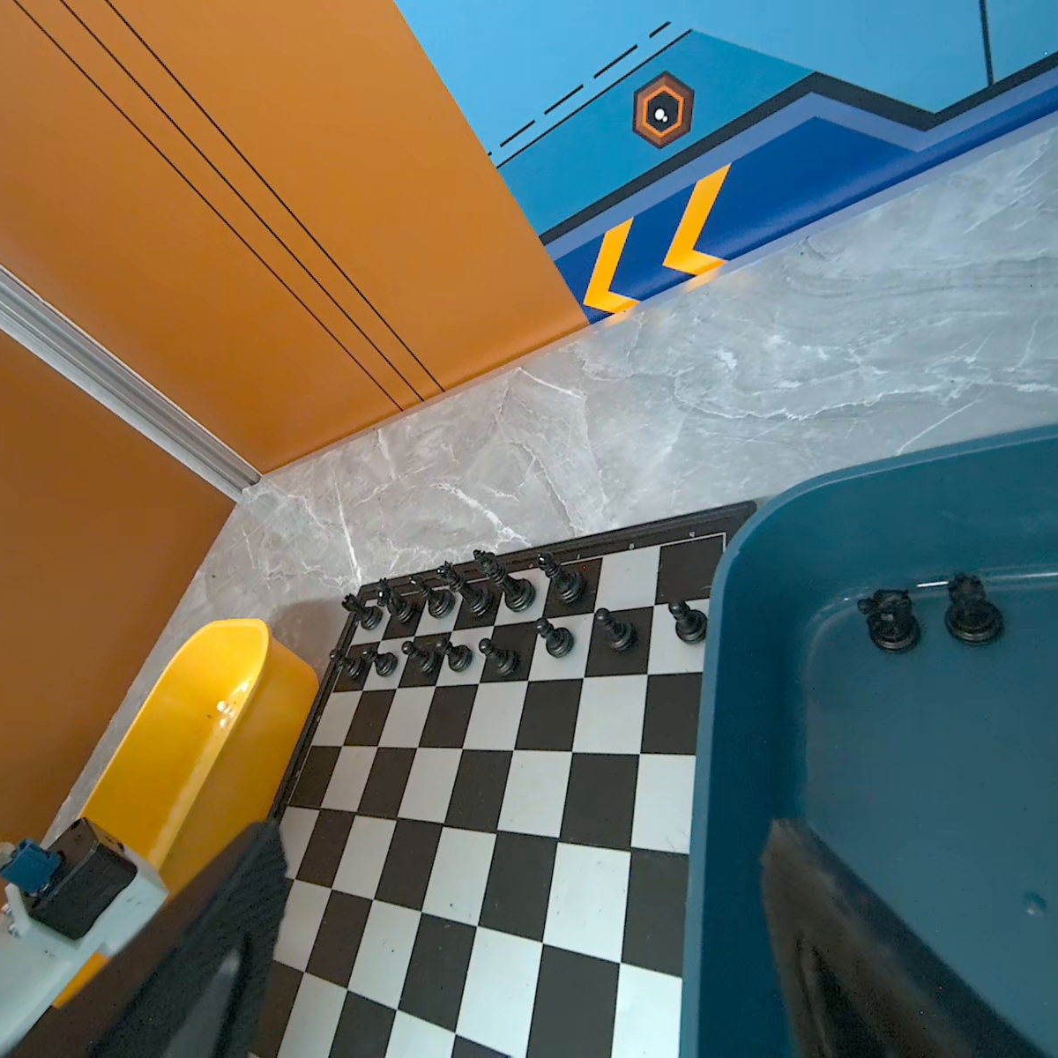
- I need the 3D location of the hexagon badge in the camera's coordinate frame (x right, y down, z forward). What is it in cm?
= (10.7, -28.3, 43.3)
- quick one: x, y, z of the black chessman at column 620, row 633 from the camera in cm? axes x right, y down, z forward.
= (5.0, 5.7, 29.8)
